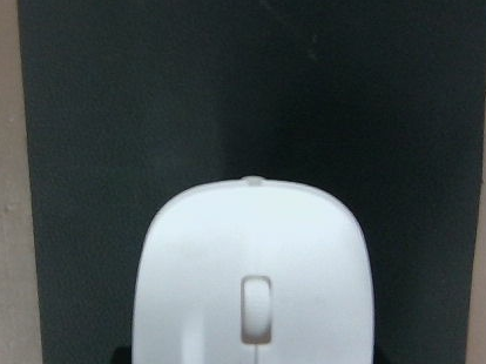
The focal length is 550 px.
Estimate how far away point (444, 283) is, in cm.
20.8
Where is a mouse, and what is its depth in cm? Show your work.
Location: (252, 334)
Edges: (133, 317), (372, 317)
Size in the image = 372 - 133 = 239 px
Real size ~ 6.0 cm
Distance = focal length * real size / size in the image = 550 * 6.0 / 239 = 13.8 cm
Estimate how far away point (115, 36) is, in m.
0.187
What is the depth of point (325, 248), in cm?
13.3
